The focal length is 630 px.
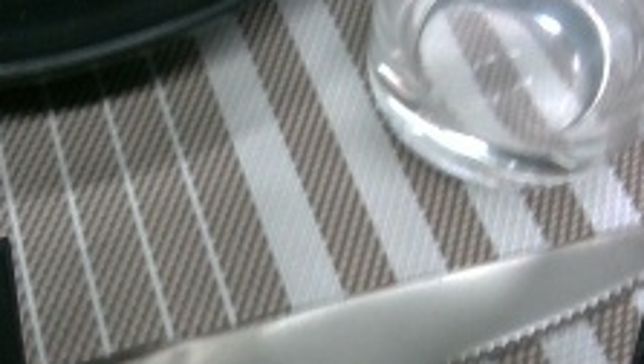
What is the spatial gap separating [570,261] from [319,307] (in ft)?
0.176

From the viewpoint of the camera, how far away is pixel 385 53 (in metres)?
0.157

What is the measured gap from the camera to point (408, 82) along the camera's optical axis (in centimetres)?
15.4

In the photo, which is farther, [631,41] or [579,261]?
[631,41]

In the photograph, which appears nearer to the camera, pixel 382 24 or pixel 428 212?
pixel 428 212

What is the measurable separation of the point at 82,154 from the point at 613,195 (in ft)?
0.392

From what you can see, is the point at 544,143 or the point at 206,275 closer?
the point at 206,275

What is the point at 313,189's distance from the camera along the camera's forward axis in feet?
0.458

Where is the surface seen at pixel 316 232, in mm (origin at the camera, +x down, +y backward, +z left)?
(11, -135, 2)

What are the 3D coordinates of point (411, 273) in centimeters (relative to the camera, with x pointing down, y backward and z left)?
(1.9, -13.3, -1.9)

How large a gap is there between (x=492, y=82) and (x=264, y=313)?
78 mm

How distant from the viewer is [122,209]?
0.134m

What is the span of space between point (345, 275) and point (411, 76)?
2.08 inches

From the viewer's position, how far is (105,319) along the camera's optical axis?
122 mm

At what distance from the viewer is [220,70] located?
0.498 ft

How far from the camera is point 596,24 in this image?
16.7 centimetres

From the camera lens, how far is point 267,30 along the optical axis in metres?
0.158

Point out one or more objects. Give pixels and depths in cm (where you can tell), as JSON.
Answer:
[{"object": "striped mat", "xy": [235, 189], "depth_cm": 13.8}, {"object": "glass", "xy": [524, 41]}, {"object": "knife", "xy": [350, 339], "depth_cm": 12.1}]
